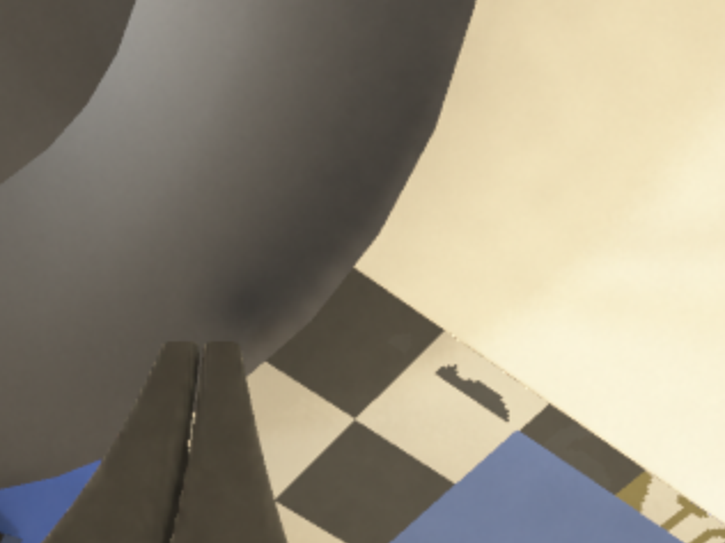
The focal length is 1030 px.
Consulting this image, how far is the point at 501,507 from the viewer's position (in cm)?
16.2

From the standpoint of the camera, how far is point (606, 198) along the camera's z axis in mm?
136

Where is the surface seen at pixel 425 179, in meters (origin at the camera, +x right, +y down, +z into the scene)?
(0.008, -0.012, 0.134)

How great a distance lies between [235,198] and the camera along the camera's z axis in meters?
0.120

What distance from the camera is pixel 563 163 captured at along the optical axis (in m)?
0.134

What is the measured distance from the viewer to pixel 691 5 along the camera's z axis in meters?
0.124

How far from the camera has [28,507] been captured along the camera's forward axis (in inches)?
6.29

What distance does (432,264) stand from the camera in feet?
0.461

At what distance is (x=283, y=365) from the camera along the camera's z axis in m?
0.148

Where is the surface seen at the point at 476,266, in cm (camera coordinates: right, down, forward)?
(1.5, -0.1, 14.1)
